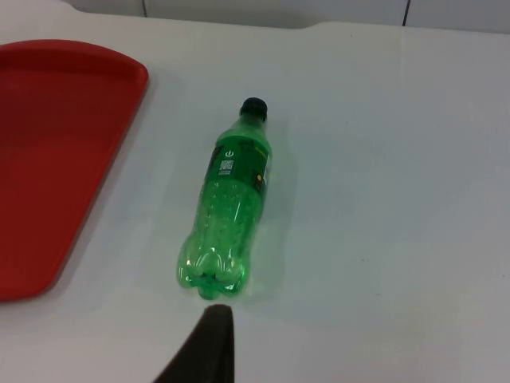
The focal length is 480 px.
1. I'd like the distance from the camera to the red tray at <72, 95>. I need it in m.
about 0.628 m
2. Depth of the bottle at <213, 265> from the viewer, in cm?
about 40.9 cm
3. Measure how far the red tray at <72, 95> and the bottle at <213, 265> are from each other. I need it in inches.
about 13.9 in
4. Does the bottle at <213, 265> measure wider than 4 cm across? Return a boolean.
true
